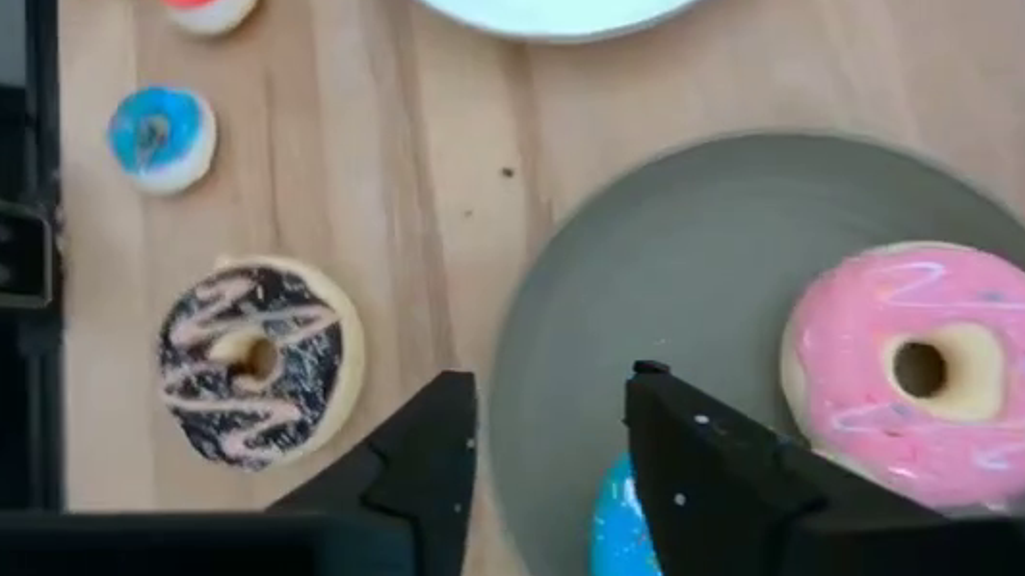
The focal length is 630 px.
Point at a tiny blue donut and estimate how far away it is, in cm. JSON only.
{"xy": [164, 128], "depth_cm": 26.9}
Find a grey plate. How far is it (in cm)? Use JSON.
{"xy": [673, 272], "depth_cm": 22.6}
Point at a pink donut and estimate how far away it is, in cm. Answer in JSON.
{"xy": [960, 440], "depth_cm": 17.7}
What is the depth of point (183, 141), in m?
0.268
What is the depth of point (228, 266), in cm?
24.4
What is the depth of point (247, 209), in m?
0.270
